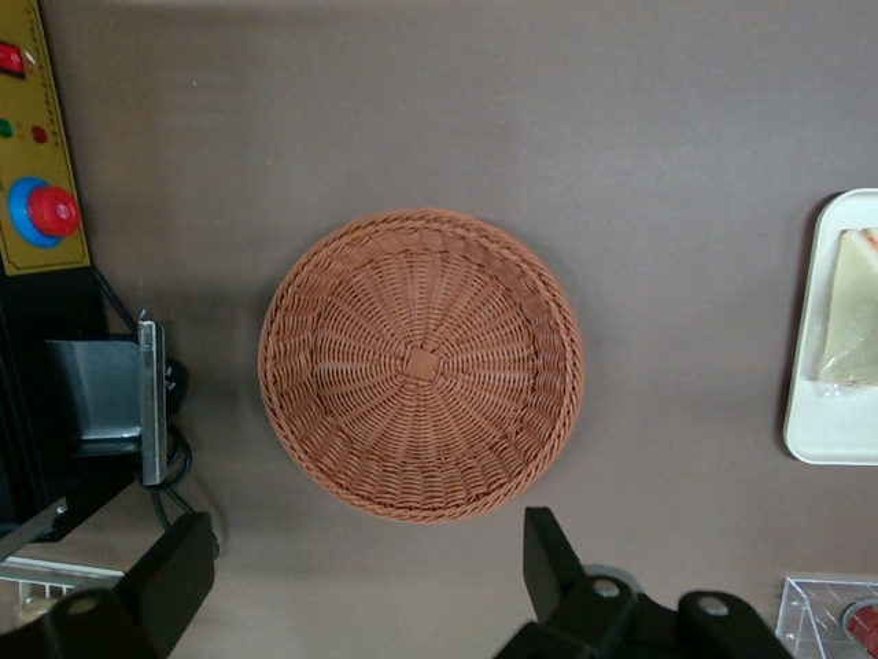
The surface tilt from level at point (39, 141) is 89°.
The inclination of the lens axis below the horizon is 78°.
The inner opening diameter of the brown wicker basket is 27.4 centimetres.
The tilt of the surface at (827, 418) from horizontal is 0°.
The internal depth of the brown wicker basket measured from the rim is 4.6 centimetres.
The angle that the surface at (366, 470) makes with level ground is 50°.
